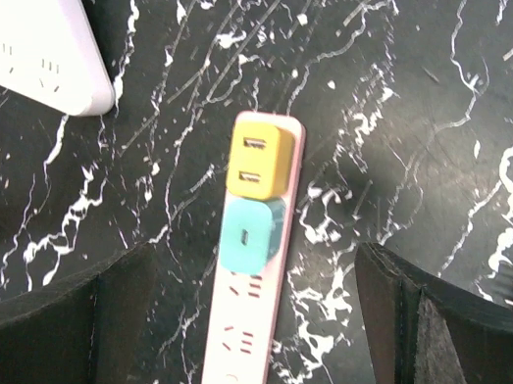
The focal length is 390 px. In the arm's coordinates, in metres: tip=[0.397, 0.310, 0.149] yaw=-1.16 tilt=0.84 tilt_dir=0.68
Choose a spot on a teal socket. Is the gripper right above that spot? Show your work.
Teal socket: at (252, 223)
Where the gripper would land: (310, 215)
Error right in the picture ~ -0.020 m
Error up in the picture ~ 0.001 m
Picture right, in the arm's axes = (cos(yaw), sin(yaw)) = (cos(-1.16), sin(-1.16)) = (0.399, -0.917)
Picture up, in the arm's axes = (-sin(yaw), cos(yaw)) = (0.917, 0.399)
Move = error right * picture right + error up * picture up = -0.020 * (0.399, -0.917) + 0.001 * (0.917, 0.399) = (-0.007, 0.019) m
Target = tip + move = (0.397, 0.310) + (-0.007, 0.019) = (0.390, 0.329) m
Length of the move = sqrt((-0.007)**2 + 0.019**2) = 0.02025 m
Lined up (within 0.02 m)? 0.02025 >= 0.02, so no
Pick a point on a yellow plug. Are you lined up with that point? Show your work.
Yellow plug: at (261, 152)
Where the gripper would land: (310, 215)
Error right in the picture ~ -0.014 m
Error up in the picture ~ 0.040 m
Picture right, in the arm's axes = (cos(yaw), sin(yaw)) = (cos(-1.16), sin(-1.16)) = (0.399, -0.917)
Picture up, in the arm's axes = (-sin(yaw), cos(yaw)) = (0.917, 0.399)
Move = error right * picture right + error up * picture up = -0.014 * (0.399, -0.917) + 0.040 * (0.917, 0.399) = (0.031, 0.029) m
Target = tip + move = (0.397, 0.310) + (0.031, 0.029) = (0.428, 0.339) m
Length of the move = sqrt(0.031**2 + 0.029**2) = 0.042 m
Lined up (within 0.02 m)? 0.042 >= 0.02, so no
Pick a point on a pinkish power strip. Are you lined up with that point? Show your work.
Pinkish power strip: at (241, 326)
Where the gripper would land: (310, 215)
Error right in the picture ~ -0.043 m
Error up in the picture ~ -0.076 m
Picture right, in the arm's axes = (cos(yaw), sin(yaw)) = (cos(-1.16), sin(-1.16)) = (0.399, -0.917)
Picture up, in the arm's axes = (-sin(yaw), cos(yaw)) = (0.917, 0.399)
Move = error right * picture right + error up * picture up = -0.043 * (0.399, -0.917) + (-0.076) * (0.917, 0.399) = (-0.087, 0.009) m
Target = tip + move = (0.397, 0.310) + (-0.087, 0.009) = (0.310, 0.319) m
Length of the move = sqrt((-0.087)**2 + 0.009**2) = 0.087 m
Lined up (within 0.02 m)? 0.087 >= 0.02, so no
